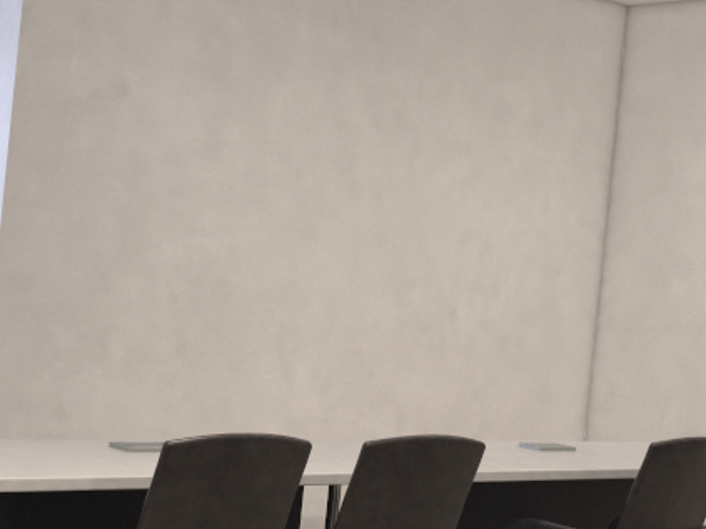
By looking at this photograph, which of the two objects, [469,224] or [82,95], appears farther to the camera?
[469,224]

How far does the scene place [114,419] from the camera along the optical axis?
6.31m

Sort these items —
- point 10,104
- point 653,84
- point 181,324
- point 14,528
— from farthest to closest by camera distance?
1. point 653,84
2. point 181,324
3. point 10,104
4. point 14,528

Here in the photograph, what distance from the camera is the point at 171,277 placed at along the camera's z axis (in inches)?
254

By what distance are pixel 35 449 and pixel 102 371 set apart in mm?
2613

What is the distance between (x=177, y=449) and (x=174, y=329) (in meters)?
3.51

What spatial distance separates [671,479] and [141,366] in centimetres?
297

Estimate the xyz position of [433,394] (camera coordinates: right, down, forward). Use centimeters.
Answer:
(41, 66, 745)

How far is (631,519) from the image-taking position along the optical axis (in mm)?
3990

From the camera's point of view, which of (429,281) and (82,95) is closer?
(82,95)

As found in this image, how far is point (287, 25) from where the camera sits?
6759 mm

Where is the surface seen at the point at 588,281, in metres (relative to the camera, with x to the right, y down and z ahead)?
(1.30, 0.09, 8.13)

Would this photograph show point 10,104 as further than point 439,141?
No

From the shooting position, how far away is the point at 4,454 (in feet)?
11.6

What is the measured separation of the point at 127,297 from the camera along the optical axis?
632 cm

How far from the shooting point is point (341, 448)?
4295mm

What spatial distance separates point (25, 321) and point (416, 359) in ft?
6.97

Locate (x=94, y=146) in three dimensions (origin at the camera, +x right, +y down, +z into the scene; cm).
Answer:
(-107, -49, 618)

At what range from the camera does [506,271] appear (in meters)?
7.73

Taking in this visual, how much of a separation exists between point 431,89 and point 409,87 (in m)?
0.14

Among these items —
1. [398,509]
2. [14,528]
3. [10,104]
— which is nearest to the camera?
[398,509]

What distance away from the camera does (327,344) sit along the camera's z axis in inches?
276

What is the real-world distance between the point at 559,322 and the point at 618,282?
41 centimetres
